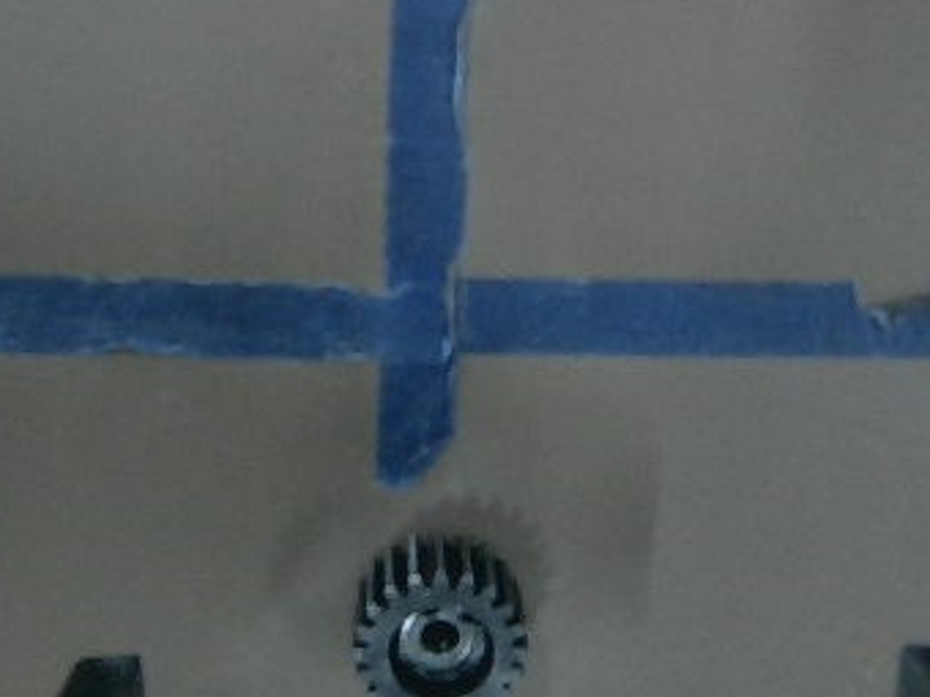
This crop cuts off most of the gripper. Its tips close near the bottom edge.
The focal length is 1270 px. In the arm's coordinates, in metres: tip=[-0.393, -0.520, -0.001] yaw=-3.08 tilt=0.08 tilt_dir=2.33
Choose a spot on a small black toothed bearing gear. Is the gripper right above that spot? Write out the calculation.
Small black toothed bearing gear: pixel (441, 632)
Spot straight below the gripper: (511, 672)
Offset right in the picture ~ -0.009 m
Offset up in the picture ~ 0.005 m
Picture right, in the arm's axes = (cos(yaw), sin(yaw)) = (cos(-3.08), sin(-3.08)) = (-0.998, -0.062)
Picture up, in the arm's axes = (-sin(yaw), cos(yaw)) = (0.062, -0.998)
Move = offset right * picture right + offset up * picture up = -0.009 * (-0.998, -0.062) + 0.005 * (0.062, -0.998) = (0.009, -0.004) m
Goal = tip + move = (-0.393, -0.520) + (0.009, -0.004) = (-0.384, -0.524) m
Length of the move = sqrt(0.009**2 + (-0.004)**2) = 0.010 m
Lined up (within 0.02 m)? 0.010 < 0.02, so yes
